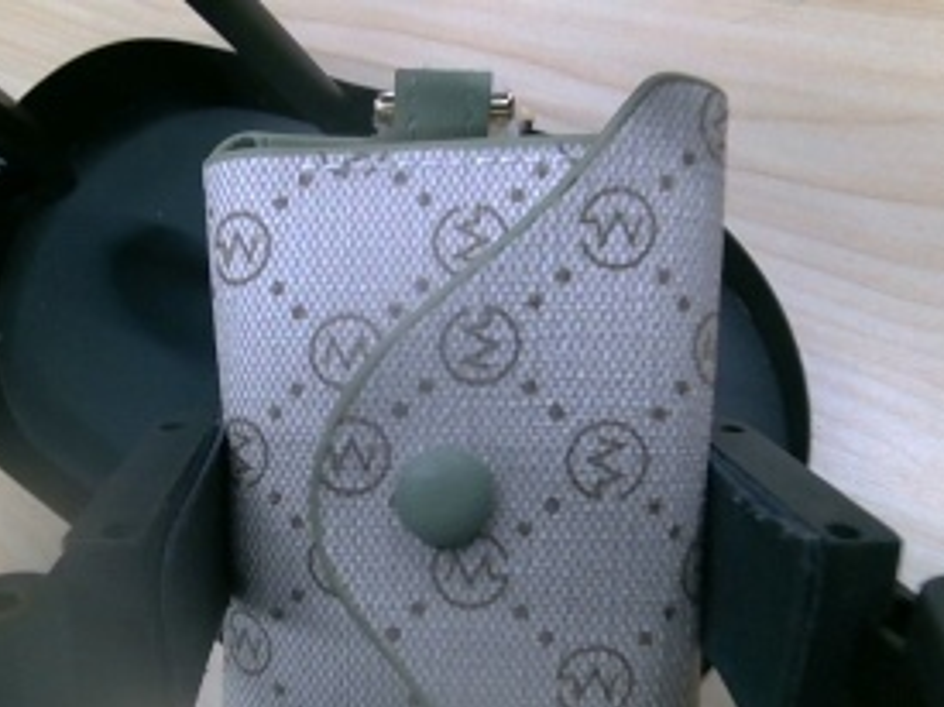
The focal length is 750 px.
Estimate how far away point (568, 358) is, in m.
0.077
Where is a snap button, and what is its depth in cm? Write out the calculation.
Pixel: (441, 499)
Edge pixels: (400, 474), (489, 519)
Apparent span = √((489 - 400)² + (519 - 474)²) = 100 px
Actual span ≈ 1.0 cm
Distance from the camera = focal length × actual span / apparent span = 750 × 1.0 / 100 = 7.5 cm
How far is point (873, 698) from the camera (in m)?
0.068
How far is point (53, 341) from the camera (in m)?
0.283
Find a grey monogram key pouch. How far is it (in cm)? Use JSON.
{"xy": [475, 344], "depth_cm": 7.7}
